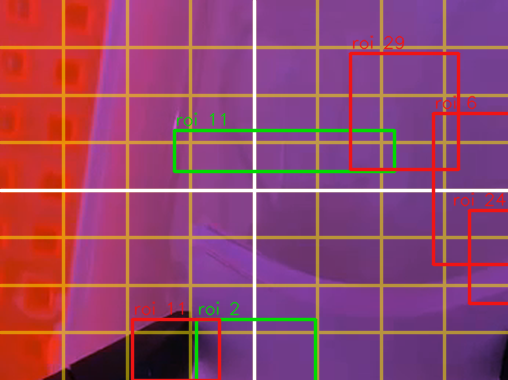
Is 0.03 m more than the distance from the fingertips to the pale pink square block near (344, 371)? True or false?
true
